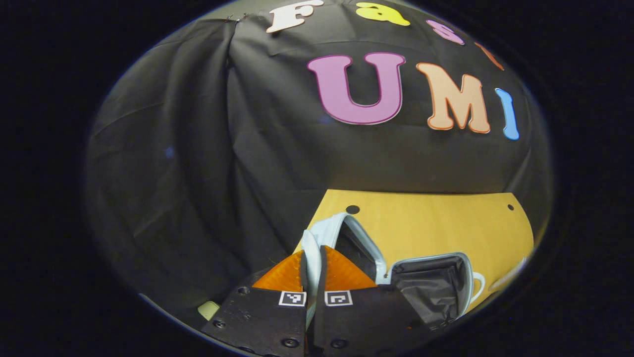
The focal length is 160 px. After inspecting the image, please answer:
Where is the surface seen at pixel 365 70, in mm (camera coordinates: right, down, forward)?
(155, -399, 366)

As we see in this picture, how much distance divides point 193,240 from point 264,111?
2.157 feet

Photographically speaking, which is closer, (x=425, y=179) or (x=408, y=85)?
(x=408, y=85)

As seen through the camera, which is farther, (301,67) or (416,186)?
(416,186)

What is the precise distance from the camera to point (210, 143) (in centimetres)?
53.8

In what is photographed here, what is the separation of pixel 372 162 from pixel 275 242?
0.718 m

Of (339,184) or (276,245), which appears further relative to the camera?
(276,245)

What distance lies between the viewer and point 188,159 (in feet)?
1.514

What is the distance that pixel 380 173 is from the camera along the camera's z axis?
555 mm

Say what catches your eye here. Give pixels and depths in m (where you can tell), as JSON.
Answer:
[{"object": "worktop", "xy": [445, 222], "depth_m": 0.407}, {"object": "open suitcase", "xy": [426, 282]}]

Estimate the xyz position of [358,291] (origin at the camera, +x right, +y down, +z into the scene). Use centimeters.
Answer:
(2.2, 6.7, 6.3)

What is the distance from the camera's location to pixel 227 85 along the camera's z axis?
1.605 feet

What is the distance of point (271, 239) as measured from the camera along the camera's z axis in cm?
81.7

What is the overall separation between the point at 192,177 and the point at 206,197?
4.40 inches

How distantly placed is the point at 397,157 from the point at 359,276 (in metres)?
0.510

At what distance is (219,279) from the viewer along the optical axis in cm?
52.4

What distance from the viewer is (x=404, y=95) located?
1.205 feet

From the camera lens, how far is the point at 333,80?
1.353 ft
